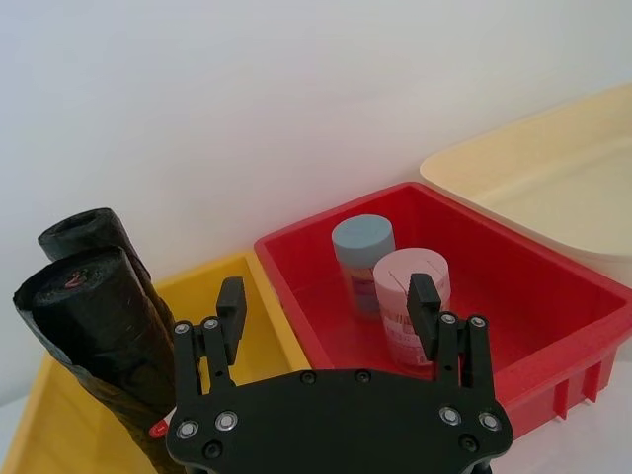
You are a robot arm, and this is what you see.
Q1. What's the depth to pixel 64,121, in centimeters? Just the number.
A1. 29.5

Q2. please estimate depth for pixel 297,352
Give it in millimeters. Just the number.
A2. 238

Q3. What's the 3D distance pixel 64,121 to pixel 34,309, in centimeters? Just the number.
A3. 19.4

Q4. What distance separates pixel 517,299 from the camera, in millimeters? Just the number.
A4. 295

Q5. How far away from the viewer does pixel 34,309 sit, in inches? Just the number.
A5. 6.4

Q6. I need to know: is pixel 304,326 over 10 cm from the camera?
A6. Yes

